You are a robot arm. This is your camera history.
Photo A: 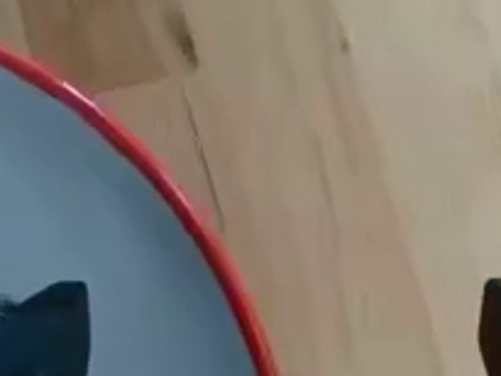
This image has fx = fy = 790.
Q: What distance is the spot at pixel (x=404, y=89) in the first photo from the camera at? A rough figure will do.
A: 25 cm
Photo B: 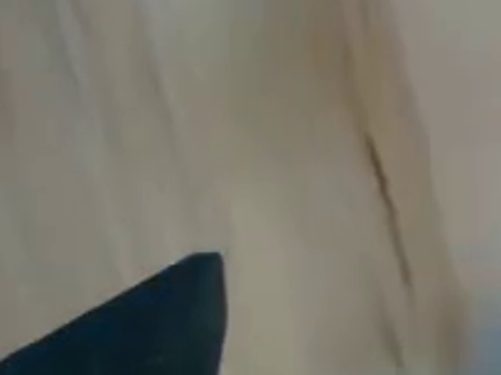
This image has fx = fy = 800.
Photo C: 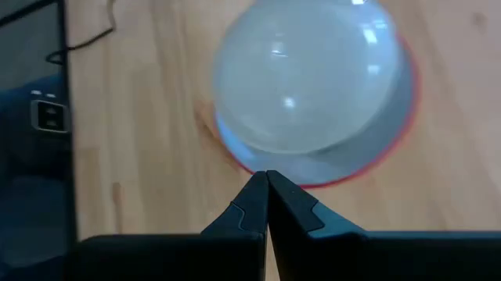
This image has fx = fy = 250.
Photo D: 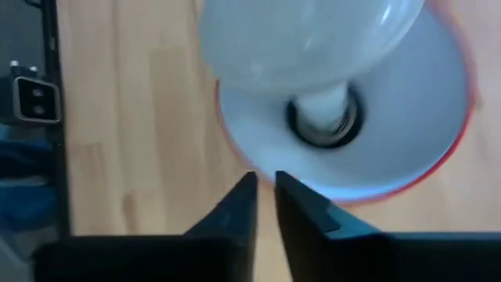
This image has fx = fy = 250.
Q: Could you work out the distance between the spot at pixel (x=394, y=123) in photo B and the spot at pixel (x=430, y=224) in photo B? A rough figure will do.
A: 4 cm
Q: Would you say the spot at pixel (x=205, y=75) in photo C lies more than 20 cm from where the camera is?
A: Yes
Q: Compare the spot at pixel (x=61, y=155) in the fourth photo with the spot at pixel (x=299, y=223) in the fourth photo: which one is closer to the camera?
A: The spot at pixel (x=299, y=223) in the fourth photo
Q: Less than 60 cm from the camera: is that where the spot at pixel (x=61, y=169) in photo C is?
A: Yes
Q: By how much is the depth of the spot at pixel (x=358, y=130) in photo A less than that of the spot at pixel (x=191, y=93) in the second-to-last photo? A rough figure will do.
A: 9 cm
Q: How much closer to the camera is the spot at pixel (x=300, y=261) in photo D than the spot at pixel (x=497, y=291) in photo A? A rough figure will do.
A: 3 cm
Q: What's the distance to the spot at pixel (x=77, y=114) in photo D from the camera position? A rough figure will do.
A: 29 cm
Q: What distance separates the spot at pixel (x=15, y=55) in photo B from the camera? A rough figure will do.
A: 27 cm
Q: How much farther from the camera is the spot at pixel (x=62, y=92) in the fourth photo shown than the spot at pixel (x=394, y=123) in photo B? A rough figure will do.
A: 4 cm
